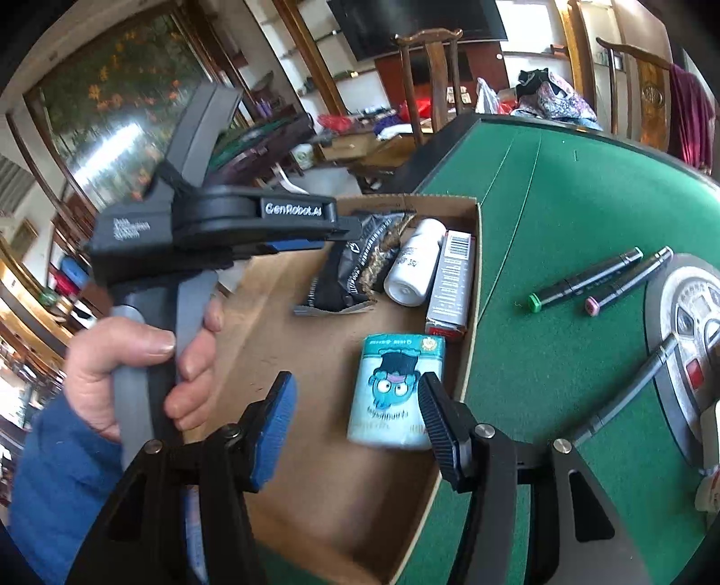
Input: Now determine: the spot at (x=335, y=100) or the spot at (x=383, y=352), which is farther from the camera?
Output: the spot at (x=335, y=100)
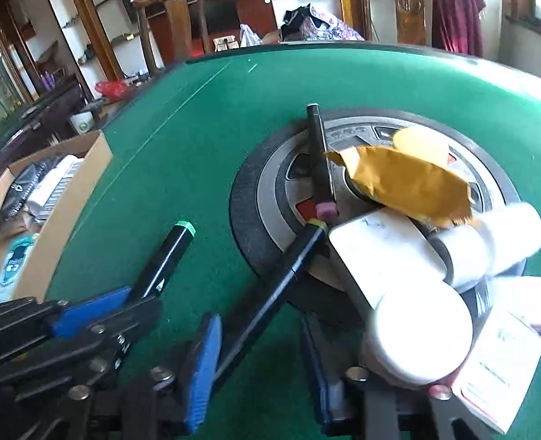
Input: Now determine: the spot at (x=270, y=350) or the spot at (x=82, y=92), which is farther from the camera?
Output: the spot at (x=82, y=92)
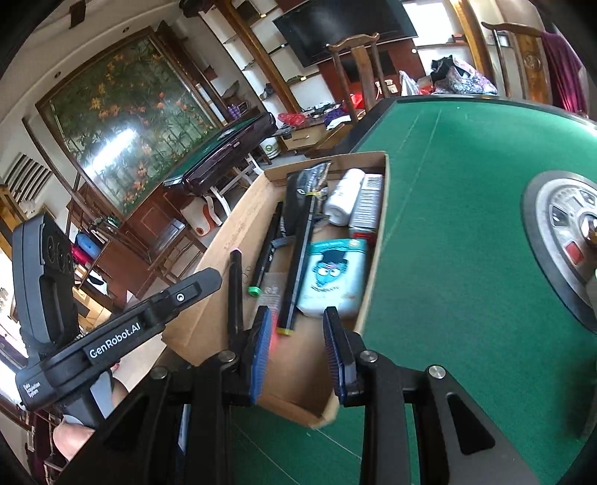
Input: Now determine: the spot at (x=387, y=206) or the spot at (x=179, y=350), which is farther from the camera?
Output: the spot at (x=387, y=206)
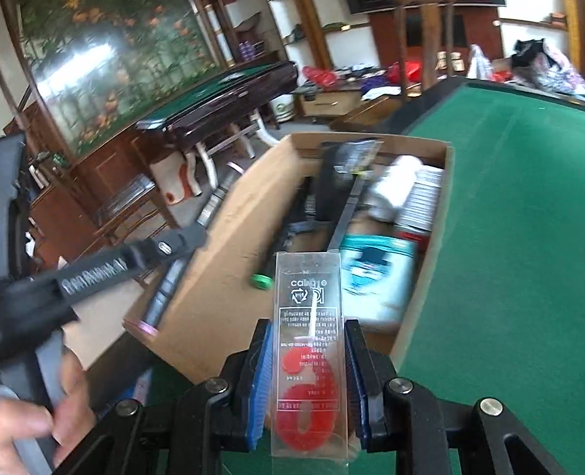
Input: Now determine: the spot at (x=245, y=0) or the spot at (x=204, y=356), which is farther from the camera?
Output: the spot at (x=245, y=0)
